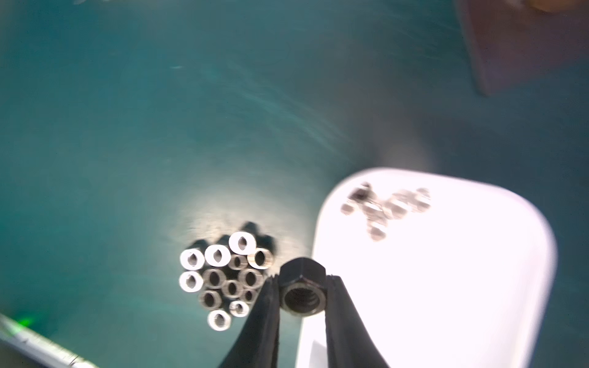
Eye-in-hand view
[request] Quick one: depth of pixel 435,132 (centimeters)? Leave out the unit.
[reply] 20.2
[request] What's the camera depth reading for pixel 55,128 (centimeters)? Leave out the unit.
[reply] 23.4
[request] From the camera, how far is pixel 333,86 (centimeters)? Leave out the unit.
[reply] 20.6
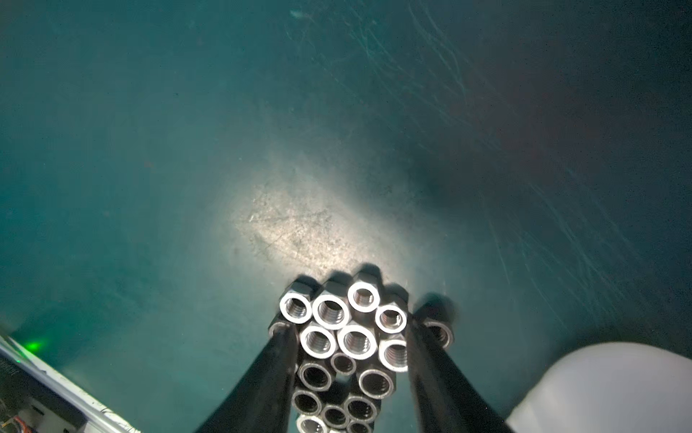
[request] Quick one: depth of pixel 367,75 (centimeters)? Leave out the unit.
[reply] 11.5
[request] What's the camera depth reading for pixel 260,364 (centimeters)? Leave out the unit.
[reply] 7.3
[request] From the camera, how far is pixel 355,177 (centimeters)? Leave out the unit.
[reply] 12.9
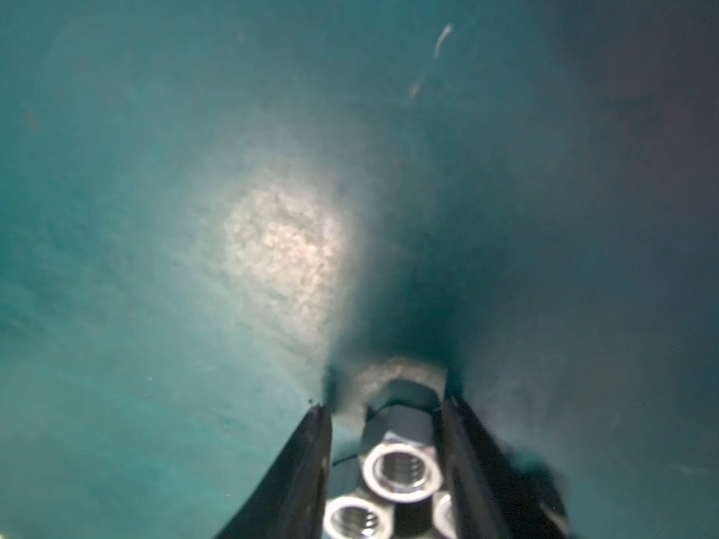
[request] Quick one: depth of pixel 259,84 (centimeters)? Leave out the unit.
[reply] 6.8
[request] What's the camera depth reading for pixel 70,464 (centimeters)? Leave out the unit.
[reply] 12.4
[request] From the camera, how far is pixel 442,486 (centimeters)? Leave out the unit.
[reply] 8.9
